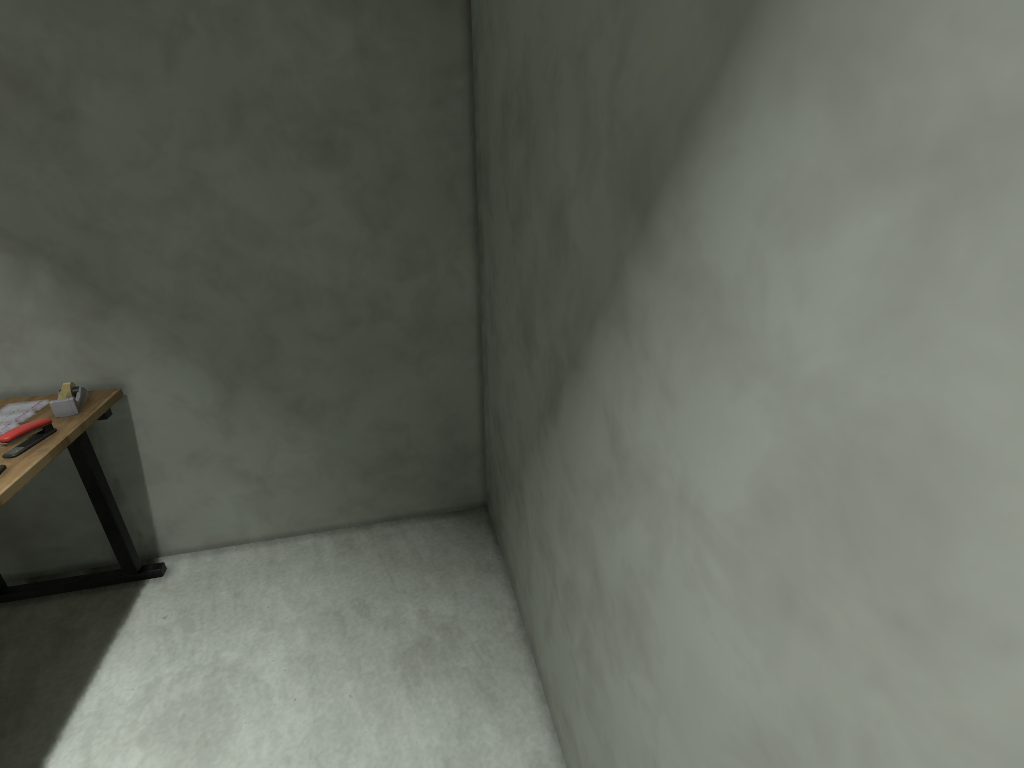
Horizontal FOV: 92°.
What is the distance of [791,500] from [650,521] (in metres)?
0.281

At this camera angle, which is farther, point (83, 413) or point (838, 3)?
point (83, 413)

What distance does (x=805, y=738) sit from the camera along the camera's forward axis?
43.4 centimetres

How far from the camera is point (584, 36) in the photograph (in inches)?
28.81

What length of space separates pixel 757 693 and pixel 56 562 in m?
2.491

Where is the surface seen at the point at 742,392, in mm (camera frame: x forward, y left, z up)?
(469, -219, -8)

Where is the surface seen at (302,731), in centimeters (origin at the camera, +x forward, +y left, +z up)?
(139.1, 59.1, -98.1)

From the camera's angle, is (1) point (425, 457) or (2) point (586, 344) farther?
(1) point (425, 457)

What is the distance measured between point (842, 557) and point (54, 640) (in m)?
2.323

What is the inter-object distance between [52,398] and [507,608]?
1.678 m

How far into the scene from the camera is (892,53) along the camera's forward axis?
0.302 meters

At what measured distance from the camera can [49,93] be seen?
1.359 meters

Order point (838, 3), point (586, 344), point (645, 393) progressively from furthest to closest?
point (586, 344)
point (645, 393)
point (838, 3)

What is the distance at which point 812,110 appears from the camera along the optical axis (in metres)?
0.361

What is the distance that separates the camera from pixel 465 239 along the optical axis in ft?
5.833

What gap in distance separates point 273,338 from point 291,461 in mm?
517

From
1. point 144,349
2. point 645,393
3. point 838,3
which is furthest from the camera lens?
point 144,349

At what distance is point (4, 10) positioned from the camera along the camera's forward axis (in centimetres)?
127.4

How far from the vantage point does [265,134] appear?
1512 millimetres

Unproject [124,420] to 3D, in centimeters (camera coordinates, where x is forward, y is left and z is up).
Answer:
(175.6, 138.0, -13.0)

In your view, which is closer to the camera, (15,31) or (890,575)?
(890,575)

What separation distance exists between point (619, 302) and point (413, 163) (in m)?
1.216

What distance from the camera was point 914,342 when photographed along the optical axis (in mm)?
307
